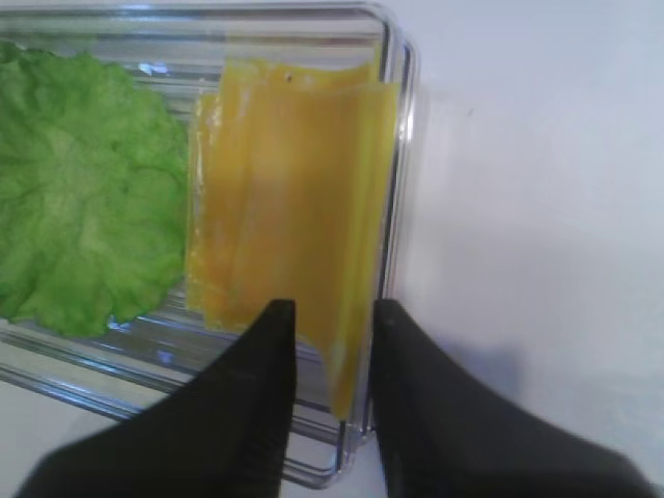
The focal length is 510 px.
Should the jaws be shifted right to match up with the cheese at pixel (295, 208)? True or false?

False.

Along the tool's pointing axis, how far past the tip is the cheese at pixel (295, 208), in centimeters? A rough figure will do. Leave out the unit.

6

